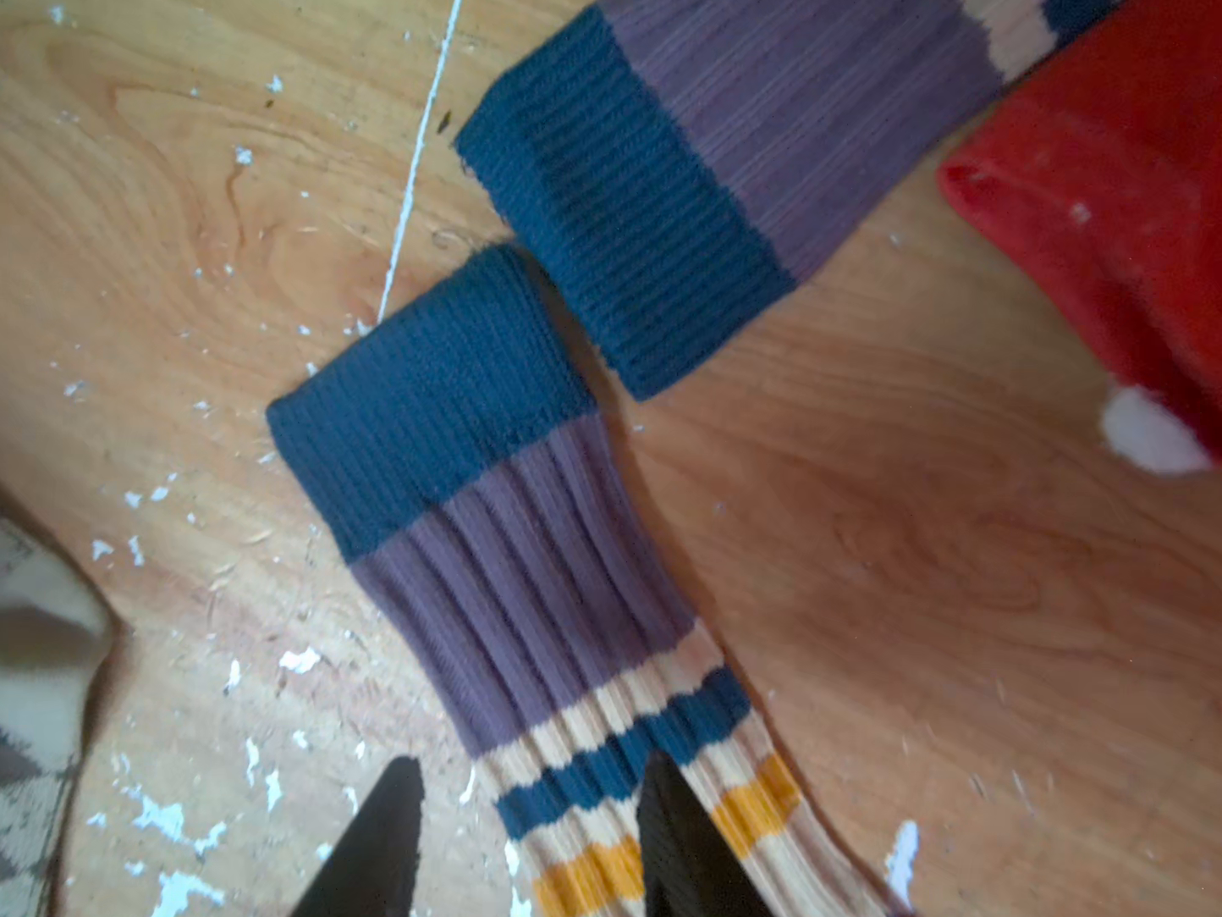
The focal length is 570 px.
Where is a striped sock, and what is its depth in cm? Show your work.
Position in the image: (440, 440)
Edge pixels: (466, 748), (695, 617)
Apparent size = sqrt((695 - 466)^2 + (748 - 617)^2) = 264 px
Real size ≈ 6.3 cm
Distance = focal length * real size / apparent size = 570 * 6.3 / 264 = 13.6 cm
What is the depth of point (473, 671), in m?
0.138
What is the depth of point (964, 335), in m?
0.126
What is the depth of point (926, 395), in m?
0.128
